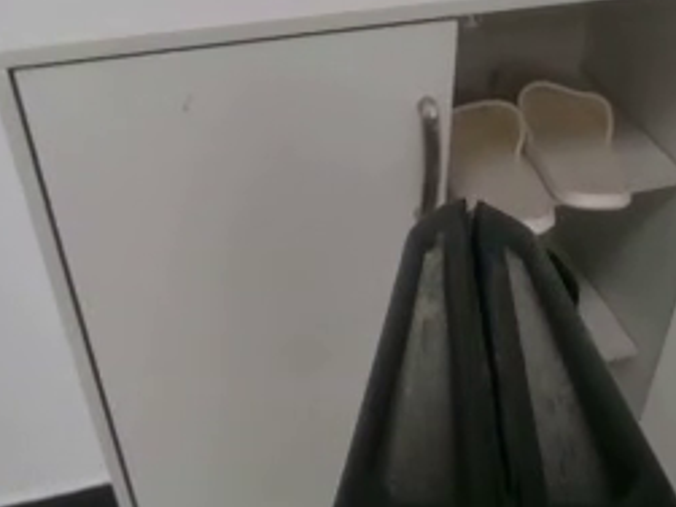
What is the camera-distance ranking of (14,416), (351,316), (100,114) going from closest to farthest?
(100,114) → (351,316) → (14,416)

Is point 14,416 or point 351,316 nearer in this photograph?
point 351,316

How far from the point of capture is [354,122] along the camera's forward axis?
58.0 centimetres

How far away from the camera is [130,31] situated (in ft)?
1.660

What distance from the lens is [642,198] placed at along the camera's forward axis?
85.2 centimetres

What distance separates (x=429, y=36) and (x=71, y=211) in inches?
9.78

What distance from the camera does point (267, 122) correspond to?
0.561m

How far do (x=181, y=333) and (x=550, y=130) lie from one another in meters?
0.392

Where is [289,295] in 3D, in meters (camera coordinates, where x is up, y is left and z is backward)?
(-0.031, 0.035, -0.650)

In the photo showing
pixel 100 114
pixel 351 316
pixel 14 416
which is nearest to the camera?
pixel 100 114

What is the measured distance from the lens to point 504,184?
75.7cm

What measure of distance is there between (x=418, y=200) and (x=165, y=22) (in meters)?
0.206

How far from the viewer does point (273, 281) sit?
2.096 ft

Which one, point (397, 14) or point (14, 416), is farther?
point (14, 416)

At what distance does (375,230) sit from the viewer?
2.088 feet

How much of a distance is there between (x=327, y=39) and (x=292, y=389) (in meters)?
0.294

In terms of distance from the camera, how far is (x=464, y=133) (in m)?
0.780

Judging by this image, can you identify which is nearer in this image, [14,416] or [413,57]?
[413,57]

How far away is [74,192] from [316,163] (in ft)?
0.504

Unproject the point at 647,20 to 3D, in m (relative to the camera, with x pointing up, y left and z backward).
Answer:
(0.214, -0.284, -0.792)

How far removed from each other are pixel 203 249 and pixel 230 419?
17.1 centimetres

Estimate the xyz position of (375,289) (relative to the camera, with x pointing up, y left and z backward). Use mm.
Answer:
(-28, -29, -667)

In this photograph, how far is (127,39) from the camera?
0.503m
